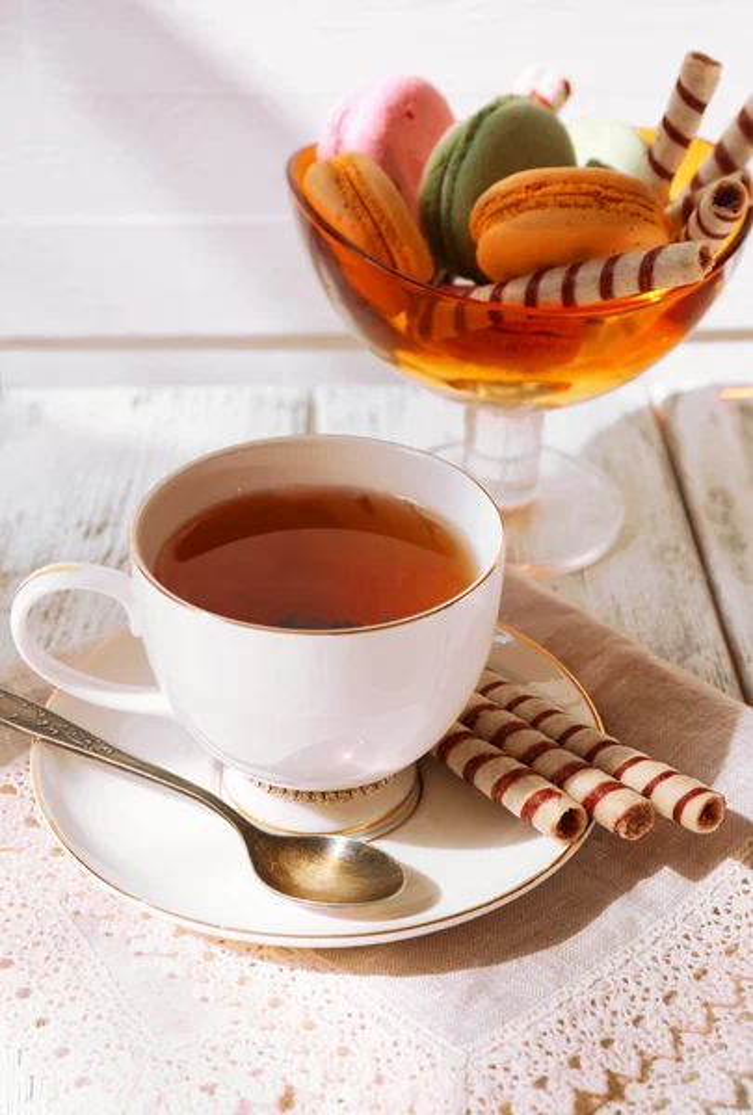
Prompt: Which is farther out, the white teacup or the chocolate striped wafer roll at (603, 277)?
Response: the chocolate striped wafer roll

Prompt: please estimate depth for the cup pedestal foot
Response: 51.3 centimetres

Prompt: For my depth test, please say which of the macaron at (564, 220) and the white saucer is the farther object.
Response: the macaron

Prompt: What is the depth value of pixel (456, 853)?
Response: 49.9 centimetres

